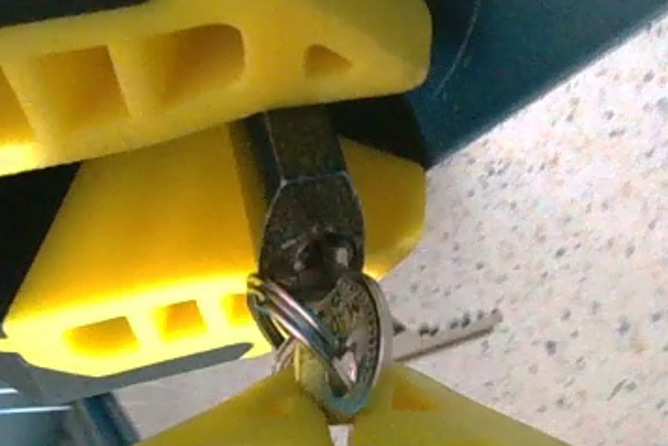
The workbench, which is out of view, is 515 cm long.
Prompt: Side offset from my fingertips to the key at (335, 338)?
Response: 0.1 centimeters left.

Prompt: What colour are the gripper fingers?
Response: Yellow

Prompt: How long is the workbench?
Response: 515 cm

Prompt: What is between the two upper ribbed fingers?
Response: A dark metal piece

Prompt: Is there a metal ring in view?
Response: Yes, there is a metal ring in view.

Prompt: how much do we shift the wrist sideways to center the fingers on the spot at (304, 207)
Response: 0.5 centimeters left.

